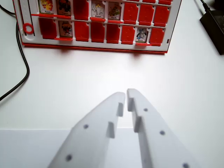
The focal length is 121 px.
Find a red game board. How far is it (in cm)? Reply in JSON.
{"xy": [94, 46], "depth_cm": 25.7}
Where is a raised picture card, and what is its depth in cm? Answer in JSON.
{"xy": [46, 6], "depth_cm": 21.8}
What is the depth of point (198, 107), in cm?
24.6
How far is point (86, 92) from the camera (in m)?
0.231
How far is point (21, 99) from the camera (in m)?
0.212
